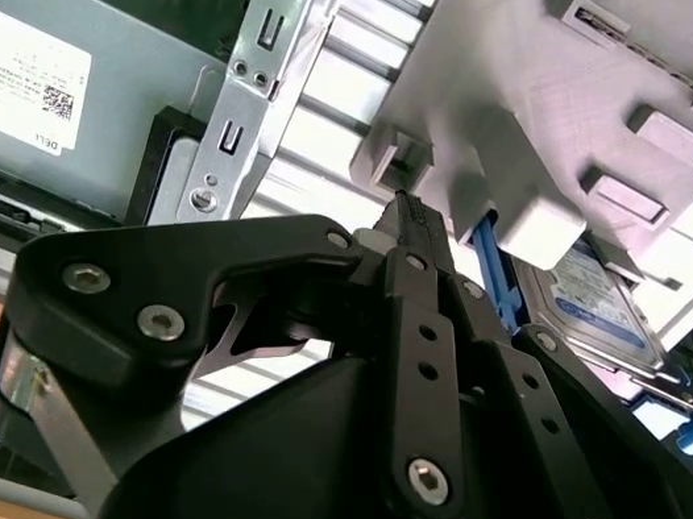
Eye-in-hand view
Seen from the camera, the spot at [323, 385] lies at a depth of 8.2 cm.
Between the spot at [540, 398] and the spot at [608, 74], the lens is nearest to the spot at [540, 398].
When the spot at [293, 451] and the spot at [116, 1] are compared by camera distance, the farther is the spot at [116, 1].
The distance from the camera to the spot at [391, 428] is 6.9 cm.
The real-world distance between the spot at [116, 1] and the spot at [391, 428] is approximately 16.9 cm.
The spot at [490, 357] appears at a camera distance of 9.8 cm.
